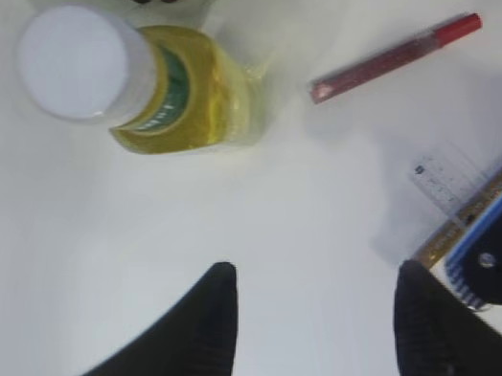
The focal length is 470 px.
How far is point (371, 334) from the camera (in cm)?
35.6
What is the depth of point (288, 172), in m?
0.355
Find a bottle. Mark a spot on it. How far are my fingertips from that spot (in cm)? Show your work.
Where the fingertips would meet: at (315, 294), depth ≈ 12.0 cm
Bottle: at (160, 85), depth ≈ 17.5 cm
Ahead = object depth - fingertip depth = 17.5 - 12.0 = 5.5 cm
Right of the fingertips ≈ -5.6 cm
Down from the fingertips ≈ -6.3 cm
Total distance = √(ahead² + right² + down²) = √(5.5² + (-5.6)² + (-6.3)²) = 10.1 cm
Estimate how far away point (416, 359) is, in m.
0.099
